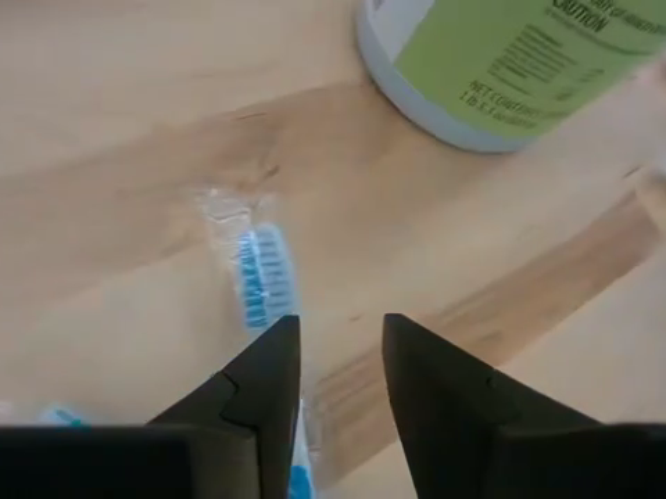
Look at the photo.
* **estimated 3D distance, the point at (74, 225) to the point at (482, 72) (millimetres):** 146
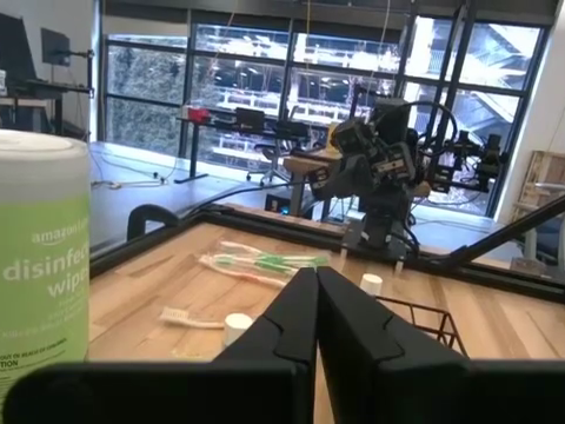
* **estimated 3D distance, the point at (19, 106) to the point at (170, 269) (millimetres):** 3579
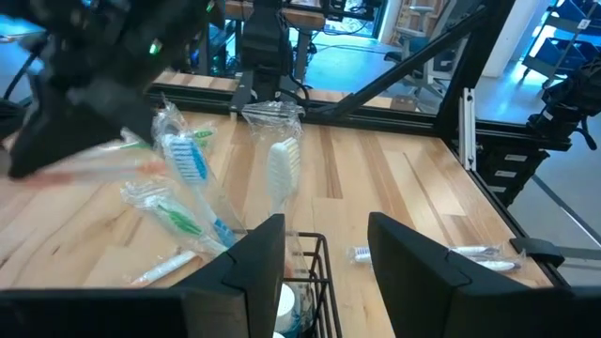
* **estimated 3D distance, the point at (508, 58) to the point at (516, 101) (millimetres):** 777
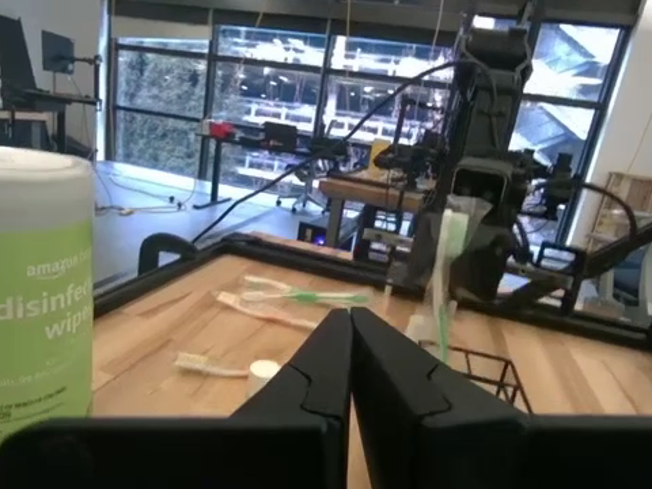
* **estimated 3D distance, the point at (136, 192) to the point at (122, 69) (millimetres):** 1543
